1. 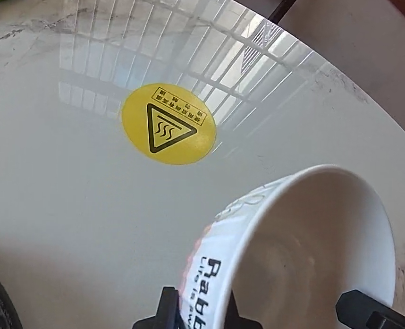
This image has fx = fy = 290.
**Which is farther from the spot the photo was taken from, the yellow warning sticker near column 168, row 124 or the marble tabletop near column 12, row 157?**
The yellow warning sticker.

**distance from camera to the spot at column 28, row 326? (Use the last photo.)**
156 mm.

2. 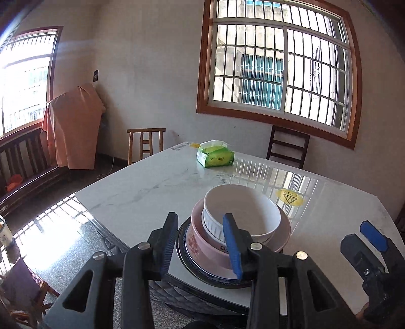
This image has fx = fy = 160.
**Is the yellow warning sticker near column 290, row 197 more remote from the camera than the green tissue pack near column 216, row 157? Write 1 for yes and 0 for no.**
0

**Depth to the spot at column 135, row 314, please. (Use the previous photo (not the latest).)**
193 mm.

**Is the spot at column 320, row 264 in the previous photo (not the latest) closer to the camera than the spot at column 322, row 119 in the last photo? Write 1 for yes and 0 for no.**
1

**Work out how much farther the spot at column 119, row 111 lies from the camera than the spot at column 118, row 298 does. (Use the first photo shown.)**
73 mm.

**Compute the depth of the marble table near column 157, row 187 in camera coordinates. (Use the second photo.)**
460 mm.

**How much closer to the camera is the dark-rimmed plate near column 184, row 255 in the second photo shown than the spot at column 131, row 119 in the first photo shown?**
38 mm.

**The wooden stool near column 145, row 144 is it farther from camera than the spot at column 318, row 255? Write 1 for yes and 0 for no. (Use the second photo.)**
1

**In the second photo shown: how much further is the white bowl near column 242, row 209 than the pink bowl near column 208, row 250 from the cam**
56 mm.

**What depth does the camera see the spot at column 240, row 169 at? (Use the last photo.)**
616 mm.

